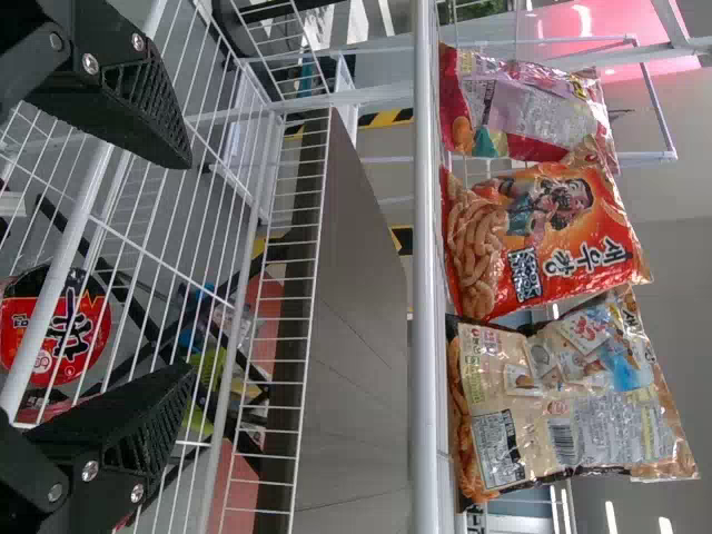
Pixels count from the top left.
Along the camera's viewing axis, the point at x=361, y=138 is 202 centimeters out.
